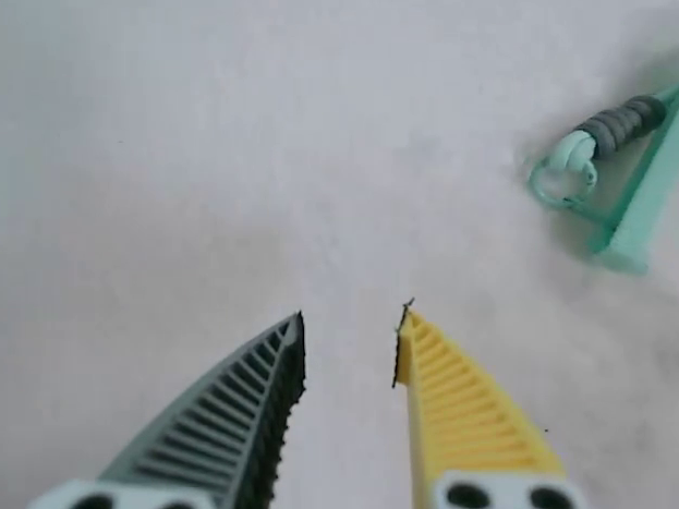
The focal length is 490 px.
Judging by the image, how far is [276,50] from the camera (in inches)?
8.23

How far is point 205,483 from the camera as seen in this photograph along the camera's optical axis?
0.080 m

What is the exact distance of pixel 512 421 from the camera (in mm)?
94

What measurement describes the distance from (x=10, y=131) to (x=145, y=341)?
0.105 m

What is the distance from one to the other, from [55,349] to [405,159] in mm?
155

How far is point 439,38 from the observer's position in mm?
212

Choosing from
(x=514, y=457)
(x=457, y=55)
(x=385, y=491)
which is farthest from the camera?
(x=457, y=55)

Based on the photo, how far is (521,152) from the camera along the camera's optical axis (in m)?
0.202

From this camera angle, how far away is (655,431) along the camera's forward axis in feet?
0.589

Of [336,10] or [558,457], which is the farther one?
[336,10]

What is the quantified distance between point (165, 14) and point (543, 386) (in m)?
0.214

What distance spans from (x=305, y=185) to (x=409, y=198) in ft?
0.137

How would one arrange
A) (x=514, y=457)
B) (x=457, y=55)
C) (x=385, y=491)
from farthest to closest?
(x=457, y=55)
(x=385, y=491)
(x=514, y=457)

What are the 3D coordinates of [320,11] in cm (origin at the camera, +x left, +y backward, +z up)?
(0.8, -21.3, 10.5)

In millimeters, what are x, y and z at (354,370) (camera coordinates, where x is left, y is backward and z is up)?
(-6, -183, -43)

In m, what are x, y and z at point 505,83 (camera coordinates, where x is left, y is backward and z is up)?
(-0.070, -0.209, 0.072)

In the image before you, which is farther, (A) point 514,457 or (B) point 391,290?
(B) point 391,290

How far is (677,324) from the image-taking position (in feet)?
0.611

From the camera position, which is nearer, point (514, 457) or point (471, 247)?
point (514, 457)

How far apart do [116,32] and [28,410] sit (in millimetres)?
156

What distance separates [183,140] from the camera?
20.2 cm

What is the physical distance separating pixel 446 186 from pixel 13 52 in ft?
0.626

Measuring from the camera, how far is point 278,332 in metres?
0.122
